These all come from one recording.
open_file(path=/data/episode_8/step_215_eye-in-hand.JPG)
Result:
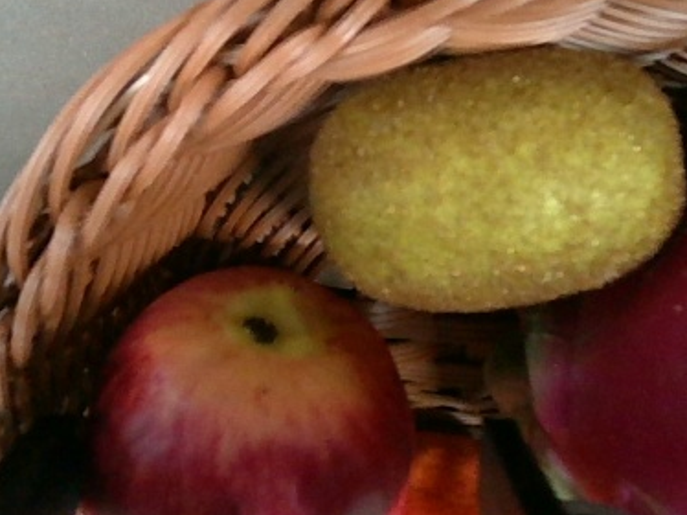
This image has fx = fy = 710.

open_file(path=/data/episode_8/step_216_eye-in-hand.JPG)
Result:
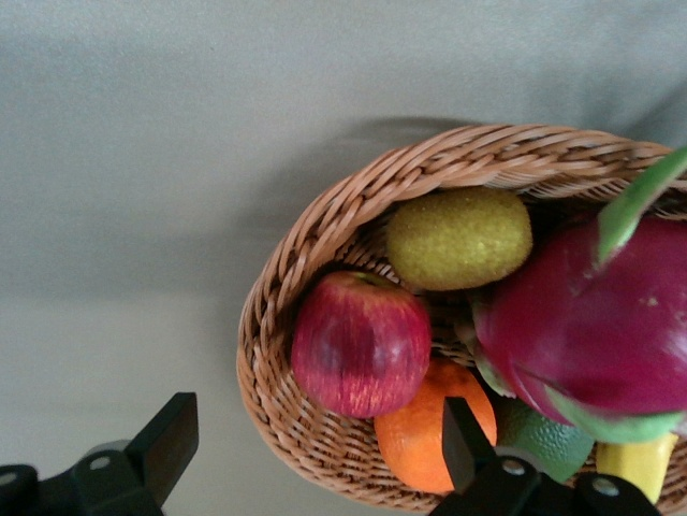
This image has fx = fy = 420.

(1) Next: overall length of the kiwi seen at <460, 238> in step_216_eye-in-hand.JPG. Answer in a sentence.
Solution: The real-world length of the kiwi seen at <460, 238> in step_216_eye-in-hand.JPG comes to approximately 65 millimetres.
